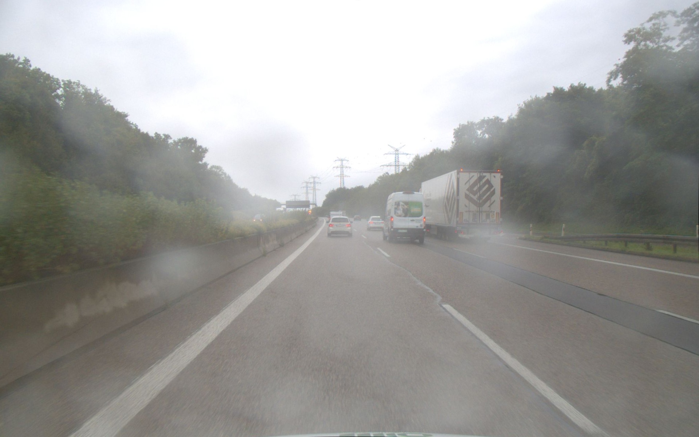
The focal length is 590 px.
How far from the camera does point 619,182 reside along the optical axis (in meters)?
52.1

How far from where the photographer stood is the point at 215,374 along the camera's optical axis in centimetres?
568

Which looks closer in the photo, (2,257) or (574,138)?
(2,257)

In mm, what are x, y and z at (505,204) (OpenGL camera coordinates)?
(8188, 565, -31997)

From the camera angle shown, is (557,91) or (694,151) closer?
(694,151)

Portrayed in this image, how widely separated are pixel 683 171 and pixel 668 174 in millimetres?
2165

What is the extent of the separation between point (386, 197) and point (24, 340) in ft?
86.8

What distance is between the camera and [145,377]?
5.60 meters

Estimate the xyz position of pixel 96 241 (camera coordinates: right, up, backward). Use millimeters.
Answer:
(-2971, -293, -6750)

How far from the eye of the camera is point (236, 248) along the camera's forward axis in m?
16.8

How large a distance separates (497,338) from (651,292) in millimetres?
6459

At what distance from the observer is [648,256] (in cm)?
2275

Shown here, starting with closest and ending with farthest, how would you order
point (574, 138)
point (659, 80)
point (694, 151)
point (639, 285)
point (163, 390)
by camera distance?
point (163, 390) < point (639, 285) < point (694, 151) < point (659, 80) < point (574, 138)

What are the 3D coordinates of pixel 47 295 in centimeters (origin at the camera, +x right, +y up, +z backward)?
(-309, -78, -591)

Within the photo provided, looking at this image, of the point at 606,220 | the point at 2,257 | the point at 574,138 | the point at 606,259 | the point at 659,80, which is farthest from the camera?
the point at 574,138

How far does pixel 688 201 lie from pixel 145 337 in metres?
44.0

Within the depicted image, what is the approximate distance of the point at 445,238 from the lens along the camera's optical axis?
32.2 m

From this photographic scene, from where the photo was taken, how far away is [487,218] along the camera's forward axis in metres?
32.1

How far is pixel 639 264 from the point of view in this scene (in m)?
18.7

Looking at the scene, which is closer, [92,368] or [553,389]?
[553,389]

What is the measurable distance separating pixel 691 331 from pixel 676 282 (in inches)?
256

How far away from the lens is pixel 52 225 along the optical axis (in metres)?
6.16

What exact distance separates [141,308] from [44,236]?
2.51 metres
